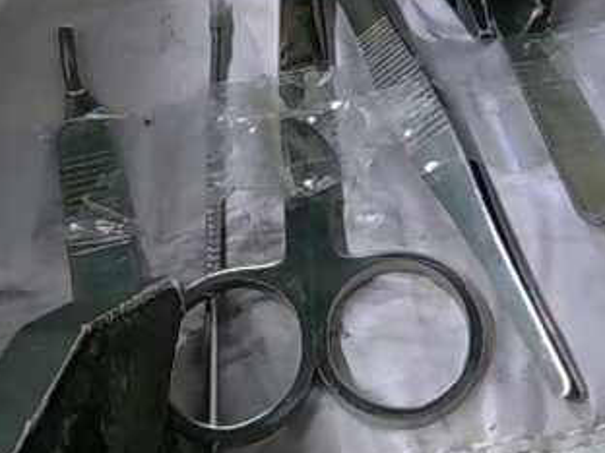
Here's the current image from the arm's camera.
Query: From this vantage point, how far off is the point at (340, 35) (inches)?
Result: 5.7
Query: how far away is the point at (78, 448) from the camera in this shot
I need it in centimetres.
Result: 6.9
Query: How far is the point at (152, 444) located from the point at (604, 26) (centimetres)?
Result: 10.8
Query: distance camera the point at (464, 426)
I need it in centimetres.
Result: 9.1
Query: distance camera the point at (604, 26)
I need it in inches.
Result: 5.4
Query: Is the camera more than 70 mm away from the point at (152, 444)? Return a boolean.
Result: True
